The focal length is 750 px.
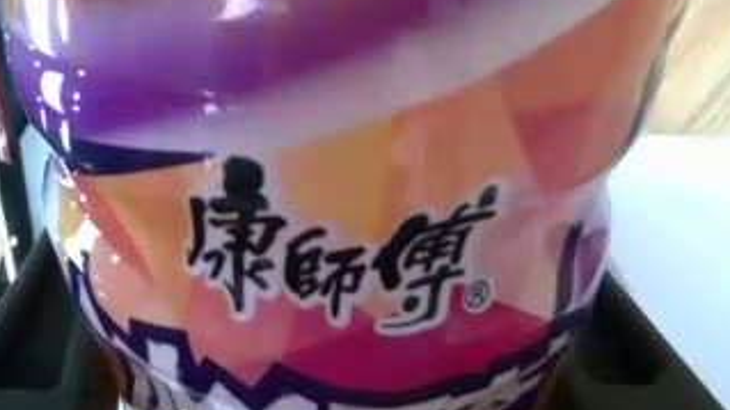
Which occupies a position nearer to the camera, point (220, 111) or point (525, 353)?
point (220, 111)

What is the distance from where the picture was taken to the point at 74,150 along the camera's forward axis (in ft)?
0.206

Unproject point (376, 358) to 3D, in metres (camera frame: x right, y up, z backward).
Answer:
(0.001, -0.014, -0.071)

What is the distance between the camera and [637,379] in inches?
3.55

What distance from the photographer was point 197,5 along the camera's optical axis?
54mm

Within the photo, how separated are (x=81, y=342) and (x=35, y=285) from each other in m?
0.013

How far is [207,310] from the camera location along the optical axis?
67mm

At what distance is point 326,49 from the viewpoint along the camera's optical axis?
0.181ft

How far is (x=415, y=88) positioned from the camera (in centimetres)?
5.8

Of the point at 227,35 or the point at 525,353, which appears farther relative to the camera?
the point at 525,353

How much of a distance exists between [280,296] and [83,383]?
0.091ft

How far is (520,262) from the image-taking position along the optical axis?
0.071 m

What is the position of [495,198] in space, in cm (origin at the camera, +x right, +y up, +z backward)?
(1.1, 0.1, -6.6)

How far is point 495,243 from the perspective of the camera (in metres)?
0.069

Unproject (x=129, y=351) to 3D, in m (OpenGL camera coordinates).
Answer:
(-0.024, -0.015, -0.073)

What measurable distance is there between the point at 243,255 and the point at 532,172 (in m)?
0.025

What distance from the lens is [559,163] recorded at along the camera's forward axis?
67 mm
